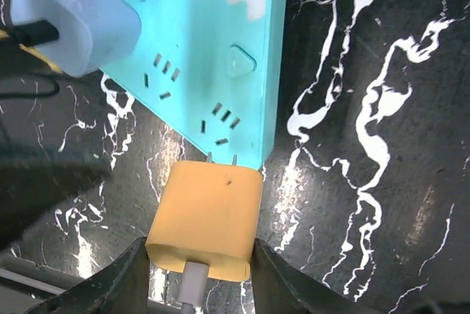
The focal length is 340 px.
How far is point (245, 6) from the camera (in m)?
0.152
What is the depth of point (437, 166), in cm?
19.7
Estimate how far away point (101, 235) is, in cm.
28.9
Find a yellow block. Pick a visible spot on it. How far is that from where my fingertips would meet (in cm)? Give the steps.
Where the fingertips would meet: at (201, 244), depth ≈ 14.9 cm
Yellow block: at (205, 223), depth ≈ 13.0 cm
Ahead = object depth - fingertip depth = 13.0 - 14.9 = -1.9 cm
Right of the fingertips ≈ 0.2 cm
Down from the fingertips ≈ -1.1 cm
Distance = √(ahead² + right² + down²) = √((-1.9)² + 0.2² + (-1.1)²) = 2.2 cm
